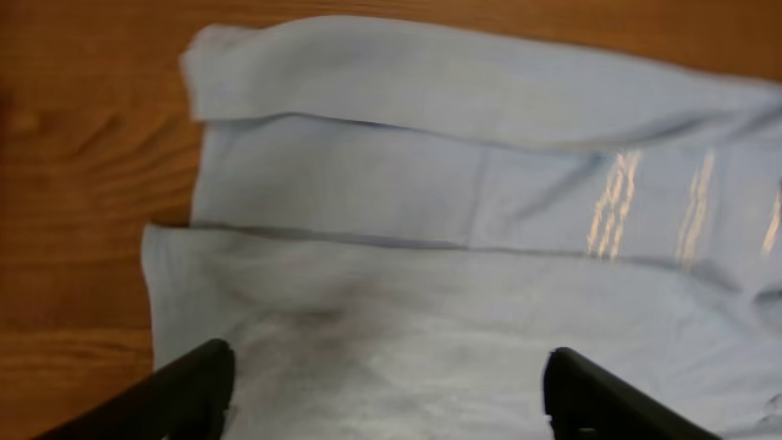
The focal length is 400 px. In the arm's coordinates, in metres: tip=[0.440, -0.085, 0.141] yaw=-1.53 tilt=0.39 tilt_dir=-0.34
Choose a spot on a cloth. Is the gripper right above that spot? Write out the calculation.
Cloth: at (484, 199)
Spot straight below the gripper: (354, 253)
Error right in the picture ~ 0.079 m
Error up in the picture ~ 0.032 m
Picture right, in the arm's axes = (cos(yaw), sin(yaw)) = (cos(-1.53), sin(-1.53)) = (0.041, -0.999)
Picture up, in the arm's axes = (-sin(yaw), cos(yaw)) = (0.999, 0.041)
Move = error right * picture right + error up * picture up = 0.079 * (0.041, -0.999) + 0.032 * (0.999, 0.041) = (0.035, -0.078) m
Goal = tip + move = (0.440, -0.085) + (0.035, -0.078) = (0.475, -0.163) m
Distance to move = sqrt(0.035**2 + (-0.078)**2) = 0.085 m
Lined up (within 0.02 m)? 0.085 >= 0.02, so no
